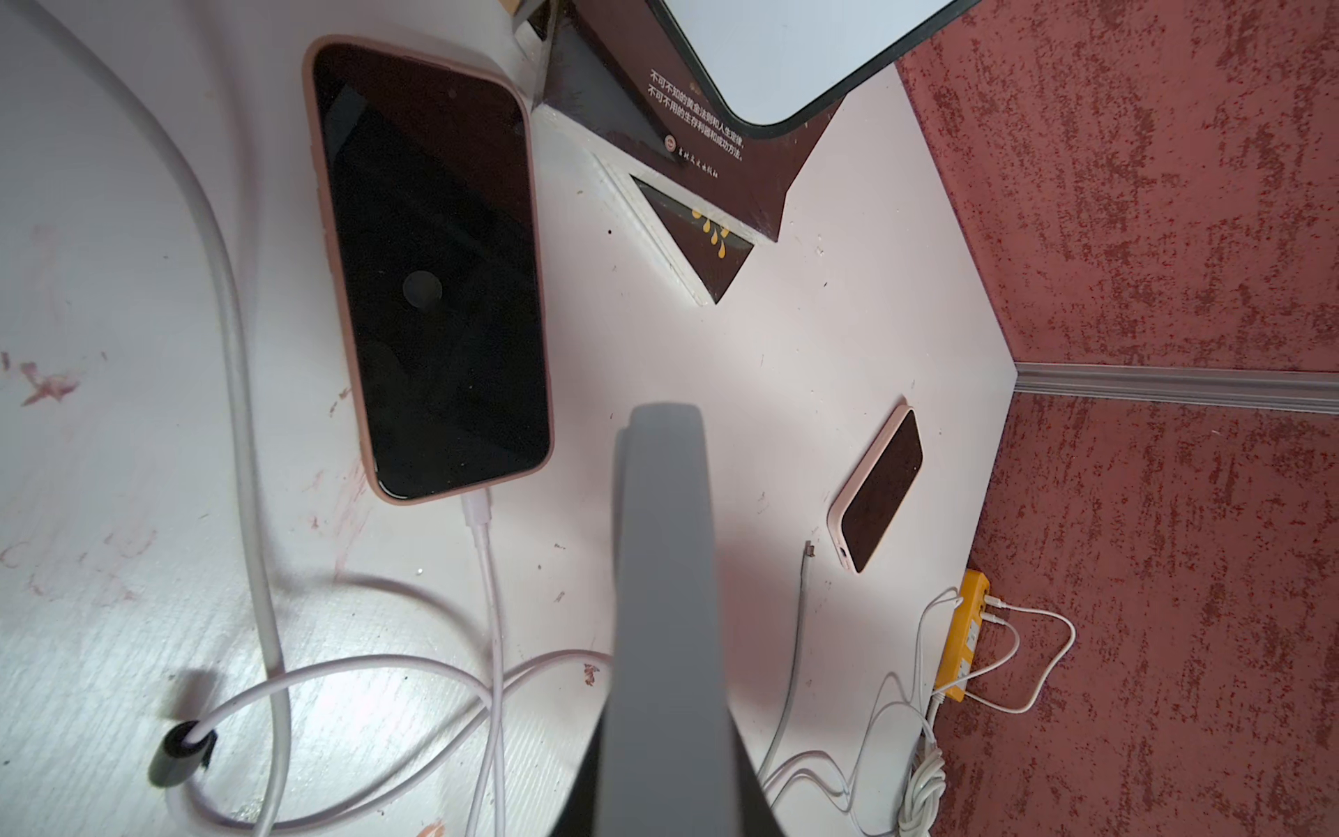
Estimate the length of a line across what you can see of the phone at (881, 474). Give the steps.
Actual size ≈ 15.2 cm
Opposite edges: (838, 555), (914, 416)
Size in the image = √((914 − 838)² + (555 − 416)²) = 158 px
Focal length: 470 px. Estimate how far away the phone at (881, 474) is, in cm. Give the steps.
Depth = focal length × actual size / size in the image = 470 × 15.2 / 158 = 45.2 cm
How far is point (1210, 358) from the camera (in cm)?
57.0
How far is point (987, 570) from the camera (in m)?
0.683
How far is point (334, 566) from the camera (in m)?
0.174
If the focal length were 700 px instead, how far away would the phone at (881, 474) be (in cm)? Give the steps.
Depth = focal length × actual size / size in the image = 700 × 15.2 / 158 = 67.3 cm
